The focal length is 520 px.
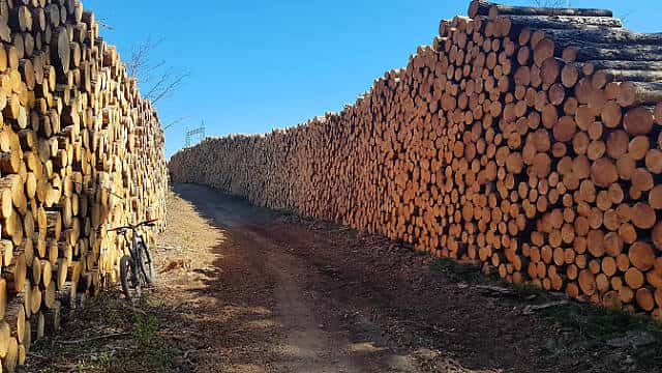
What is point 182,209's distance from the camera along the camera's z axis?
19078 millimetres

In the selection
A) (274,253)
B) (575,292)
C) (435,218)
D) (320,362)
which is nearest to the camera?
(320,362)

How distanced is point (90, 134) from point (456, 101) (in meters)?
5.51

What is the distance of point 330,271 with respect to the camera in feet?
29.7

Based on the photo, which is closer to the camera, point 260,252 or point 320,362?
point 320,362

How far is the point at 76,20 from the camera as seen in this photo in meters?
6.12

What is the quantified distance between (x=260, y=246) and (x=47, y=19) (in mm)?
7324

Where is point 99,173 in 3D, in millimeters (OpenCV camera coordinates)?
(-2967, -166, 6707)

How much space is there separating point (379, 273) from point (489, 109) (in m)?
3.23

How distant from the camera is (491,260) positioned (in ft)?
24.8

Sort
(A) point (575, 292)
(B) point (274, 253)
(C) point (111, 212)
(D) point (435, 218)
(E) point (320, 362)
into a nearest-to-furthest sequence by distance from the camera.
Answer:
1. (E) point (320, 362)
2. (A) point (575, 292)
3. (C) point (111, 212)
4. (D) point (435, 218)
5. (B) point (274, 253)

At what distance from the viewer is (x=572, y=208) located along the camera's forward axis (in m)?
6.14

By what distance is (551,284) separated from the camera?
641 cm

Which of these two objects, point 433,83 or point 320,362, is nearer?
point 320,362

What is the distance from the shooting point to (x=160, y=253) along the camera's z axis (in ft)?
33.8

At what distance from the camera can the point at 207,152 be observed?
31.4 metres

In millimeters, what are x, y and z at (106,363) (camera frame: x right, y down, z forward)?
(-1920, 1505, 4461)

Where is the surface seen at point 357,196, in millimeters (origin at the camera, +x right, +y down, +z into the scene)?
(644, 240, 12758)

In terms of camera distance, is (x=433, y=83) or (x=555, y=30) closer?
(x=555, y=30)

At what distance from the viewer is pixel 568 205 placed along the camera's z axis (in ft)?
20.3

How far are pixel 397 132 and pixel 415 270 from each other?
324cm

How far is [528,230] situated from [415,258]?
2.61 m

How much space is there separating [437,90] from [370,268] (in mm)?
3318
